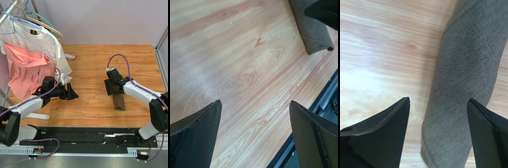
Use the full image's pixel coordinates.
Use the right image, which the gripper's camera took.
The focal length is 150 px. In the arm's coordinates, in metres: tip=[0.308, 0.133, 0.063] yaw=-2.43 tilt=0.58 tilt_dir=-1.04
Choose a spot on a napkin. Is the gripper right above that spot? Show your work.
Napkin: at (467, 70)
Spot straight below the gripper: (434, 88)
Offset right in the picture ≈ 0.038 m
Offset up in the picture ≈ 0.023 m
Picture right, in the arm's axes = (cos(yaw), sin(yaw)) = (cos(-2.43), sin(-2.43)) = (-0.757, -0.653)
Picture up, in the arm's axes = (-sin(yaw), cos(yaw)) = (0.653, -0.757)
Move = offset right × picture right + offset up × picture up = 0.038 × (-0.757, -0.653) + 0.023 × (0.653, -0.757) = (-0.014, -0.042) m
New position = tip + move = (0.308, 0.133) + (-0.014, -0.042) = (0.294, 0.091) m
Distance to move = √((-0.014)² + (-0.042)²) = 0.044 m
Lined up (within 0.02 m)? 0.044 ≥ 0.02, so no
